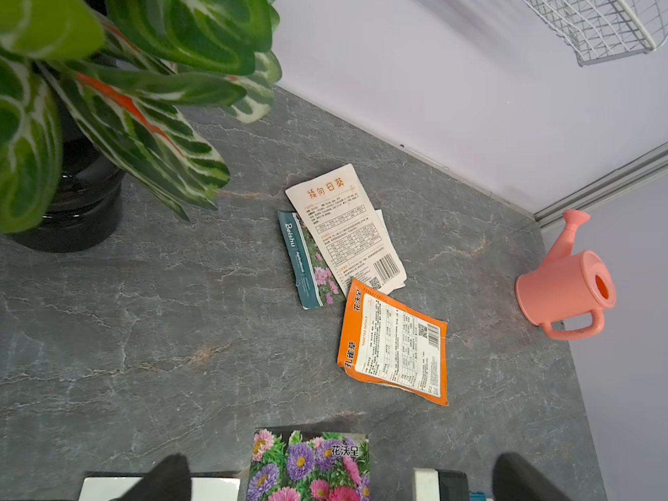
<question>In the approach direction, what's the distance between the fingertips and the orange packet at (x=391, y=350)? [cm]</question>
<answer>27.7 cm</answer>
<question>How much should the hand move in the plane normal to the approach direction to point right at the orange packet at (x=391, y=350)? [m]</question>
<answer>right: 0.072 m / down: 0.169 m</answer>
